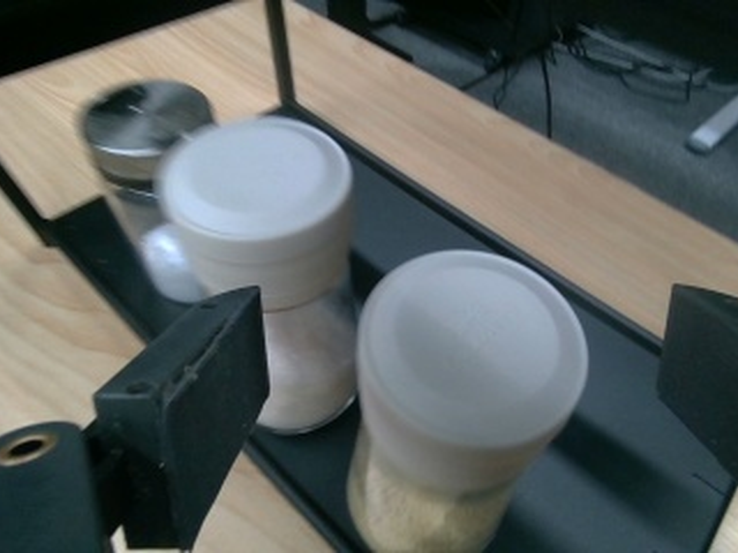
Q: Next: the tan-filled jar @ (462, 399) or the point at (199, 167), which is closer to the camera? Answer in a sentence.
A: Of the two, the tan-filled jar @ (462, 399) and the point at (199, 167), the one nearest the camera is the tan-filled jar @ (462, 399).
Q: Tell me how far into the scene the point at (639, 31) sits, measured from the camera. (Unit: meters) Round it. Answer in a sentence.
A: The distance between the camera and the point at (639, 31) comes out to 0.18 m.
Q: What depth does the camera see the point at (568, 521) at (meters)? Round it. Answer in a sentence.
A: The distance between the lens and the point at (568, 521) is 0.21 m.
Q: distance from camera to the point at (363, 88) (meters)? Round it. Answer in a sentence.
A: In camera coordinates, the point at (363, 88) has a depth of 0.44 m.
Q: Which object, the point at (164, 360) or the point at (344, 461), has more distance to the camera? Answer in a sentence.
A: Between the point at (164, 360) and the point at (344, 461), the more distant from the lens is the point at (344, 461).
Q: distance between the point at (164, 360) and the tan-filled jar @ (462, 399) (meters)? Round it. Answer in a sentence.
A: The real-world distance between the point at (164, 360) and the tan-filled jar @ (462, 399) is approximately 0.06 m.
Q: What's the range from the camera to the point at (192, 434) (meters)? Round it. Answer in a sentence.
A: The depth of the point at (192, 434) is 0.07 m.
